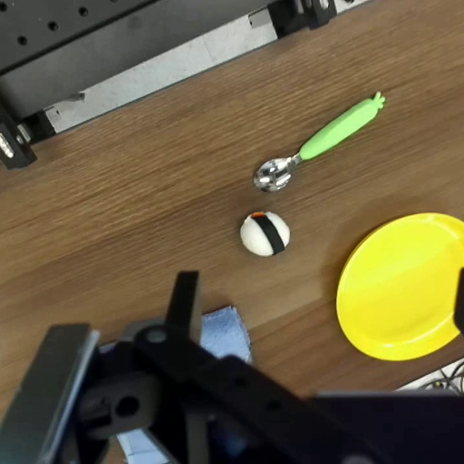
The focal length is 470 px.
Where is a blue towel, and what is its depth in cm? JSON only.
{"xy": [226, 336], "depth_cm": 49.0}
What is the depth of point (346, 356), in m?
0.568
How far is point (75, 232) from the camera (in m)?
0.452
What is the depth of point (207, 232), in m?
0.478
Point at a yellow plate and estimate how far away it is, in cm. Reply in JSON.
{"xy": [406, 284], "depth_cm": 54.0}
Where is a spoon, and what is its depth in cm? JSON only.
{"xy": [320, 142], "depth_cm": 45.3}
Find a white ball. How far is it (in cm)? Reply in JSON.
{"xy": [266, 233], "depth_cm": 45.3}
